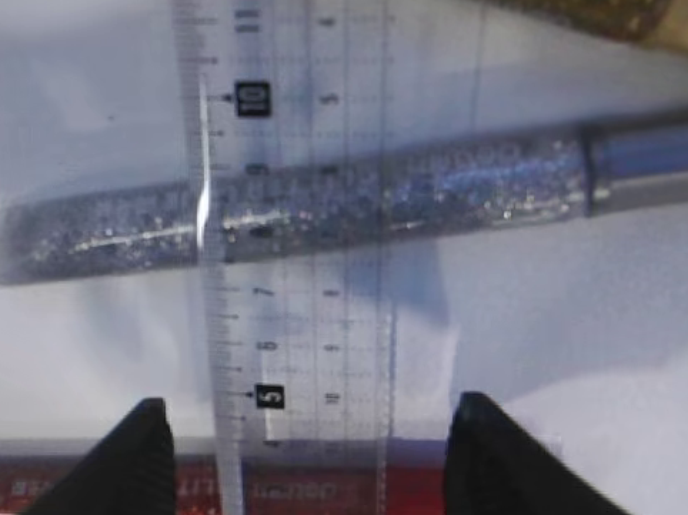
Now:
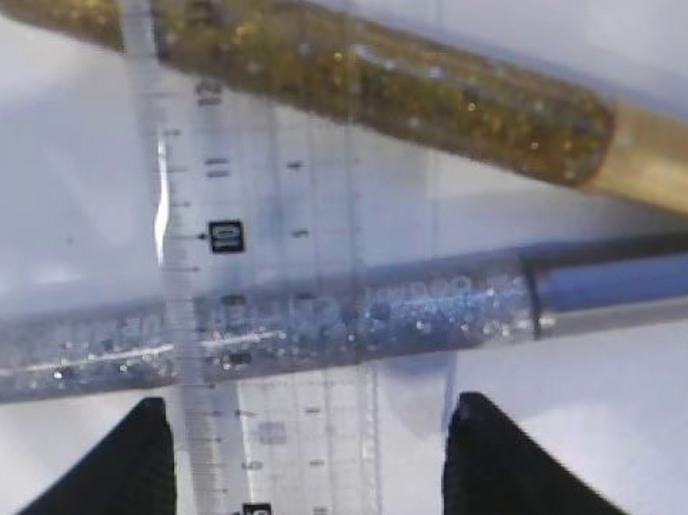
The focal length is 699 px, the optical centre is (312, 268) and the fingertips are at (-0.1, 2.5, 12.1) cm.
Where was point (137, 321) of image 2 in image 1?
[176, 195]
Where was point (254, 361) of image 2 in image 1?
[275, 236]
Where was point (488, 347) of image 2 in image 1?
[532, 224]
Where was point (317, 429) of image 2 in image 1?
[334, 312]
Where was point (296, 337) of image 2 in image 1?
[321, 212]
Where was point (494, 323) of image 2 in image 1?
[543, 193]
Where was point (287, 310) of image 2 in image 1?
[312, 184]
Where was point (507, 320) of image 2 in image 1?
[557, 190]
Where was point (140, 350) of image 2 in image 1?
[178, 225]
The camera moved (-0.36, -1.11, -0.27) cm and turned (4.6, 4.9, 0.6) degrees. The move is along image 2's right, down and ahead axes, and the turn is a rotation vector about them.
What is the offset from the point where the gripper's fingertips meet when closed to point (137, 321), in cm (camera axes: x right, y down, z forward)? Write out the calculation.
In image 1: (176, 195)
Lens distortion: small
With the camera's turn undone = (176, 195) rotated by (-4.6, -4.9, -0.6) degrees = (113, 252)
Disparity in y = 252 - 321 = -69 px
Pixels from centre = 252 - 268 = -16 px
Depth = (focal length * move down - pixels from centre * move ahead) / disparity = (699 * (-1.11) - (-16) * (-0.27)) / (-69) = (-775.89 - 4.32) / (-69) = -780.21 / (-69) = 11.3 cm
Right of the camera = (x - centre x) * depth / focal length = (137 - 312) * 11.3 / 699 = -2.8 cm
Down from the camera = (y - centre y) * depth / focal length = (321 - 268) * 11.3 / 699 = 0.9 cm
Offset = (right, down, depth) - fingertips = (-2.8, 0.9, 11.3) - (-0.1, 2.5, 12.1) = (-2.7, -1.6, -0.8) cm
If I closed now, would that point be between the fingertips? no
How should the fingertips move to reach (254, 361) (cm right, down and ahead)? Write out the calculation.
In image 1: (275, 236)
Lens distortion: small
With the camera's turn undone = (275, 236) rotated by (-4.6, -4.9, -0.6) degrees = (215, 293)
Disparity in y = 293 - 361 = -68 px
Pixels from centre = 293 - 268 = 25 px
Depth = (focal length * move down - pixels from centre * move ahead) / disparity = (699 * (-1.11) - 25 * (-0.27)) / (-68) = (-775.89 - (-6.75)) / (-68) = -769.14 / (-68) = 11.3 cm
Right of the camera = (x - centre x) * depth / focal length = (254 - 312) * 11.3 / 699 = -0.9 cm
Down from the camera = (y - centre y) * depth / focal length = (361 - 268) * 11.3 / 699 = 1.5 cm
Offset = (right, down, depth) - fingertips = (-0.9, 1.5, 11.3) - (-0.1, 2.5, 12.1) = (-0.8, -1.0, -0.8) cm
If I closed now, would that point be between the fingertips? maybe
